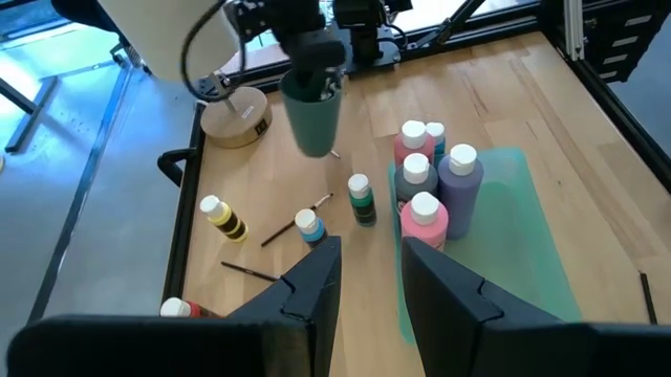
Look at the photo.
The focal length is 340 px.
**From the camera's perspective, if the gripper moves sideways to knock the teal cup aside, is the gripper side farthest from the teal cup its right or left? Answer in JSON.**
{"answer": "right"}

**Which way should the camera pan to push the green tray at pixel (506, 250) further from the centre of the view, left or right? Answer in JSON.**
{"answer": "left"}

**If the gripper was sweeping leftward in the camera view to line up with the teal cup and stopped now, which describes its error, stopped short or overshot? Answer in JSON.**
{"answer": "stopped short"}

